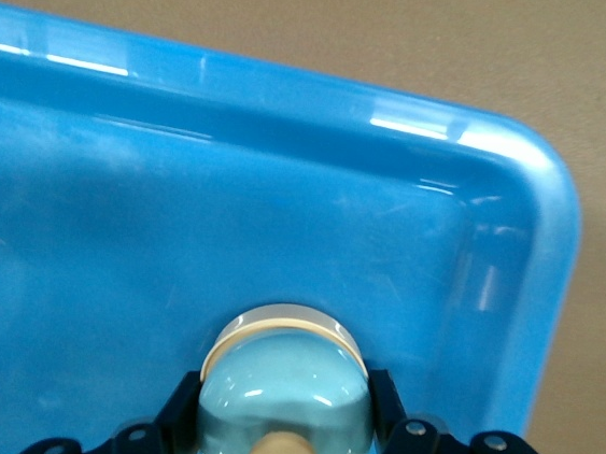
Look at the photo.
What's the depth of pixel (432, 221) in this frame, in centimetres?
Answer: 15.0 centimetres or so.
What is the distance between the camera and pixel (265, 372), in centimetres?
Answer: The camera is 12.2 centimetres from pixel (265, 372).
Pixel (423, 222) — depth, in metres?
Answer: 0.150 metres, roughly.
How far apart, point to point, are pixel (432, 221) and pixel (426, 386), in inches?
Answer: It comes to 2.5 inches.
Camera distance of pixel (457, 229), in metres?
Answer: About 0.150 metres.
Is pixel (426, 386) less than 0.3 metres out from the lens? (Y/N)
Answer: Y
